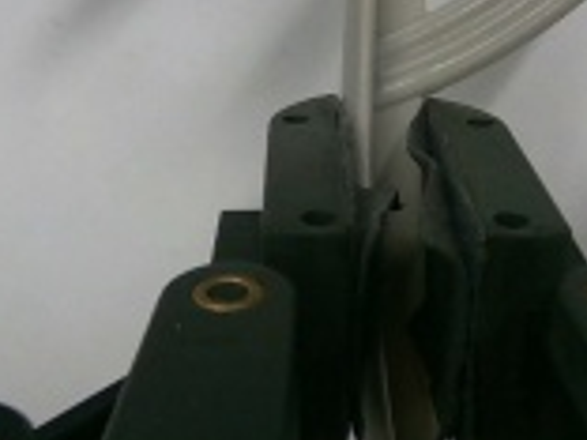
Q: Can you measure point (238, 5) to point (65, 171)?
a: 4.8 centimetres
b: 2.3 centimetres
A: a
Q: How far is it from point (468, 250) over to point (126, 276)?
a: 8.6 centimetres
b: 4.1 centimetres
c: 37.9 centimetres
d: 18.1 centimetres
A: a
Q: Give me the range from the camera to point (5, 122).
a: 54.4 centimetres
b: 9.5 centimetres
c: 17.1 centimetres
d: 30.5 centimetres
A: c
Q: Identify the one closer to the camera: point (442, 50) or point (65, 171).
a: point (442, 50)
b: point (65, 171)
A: a
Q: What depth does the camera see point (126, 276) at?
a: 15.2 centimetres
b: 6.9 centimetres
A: a
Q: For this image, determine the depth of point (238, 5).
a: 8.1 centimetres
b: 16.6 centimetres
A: b
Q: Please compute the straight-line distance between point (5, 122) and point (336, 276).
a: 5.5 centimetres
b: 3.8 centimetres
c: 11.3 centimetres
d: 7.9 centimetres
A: c
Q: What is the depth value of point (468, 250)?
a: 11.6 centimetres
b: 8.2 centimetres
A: b
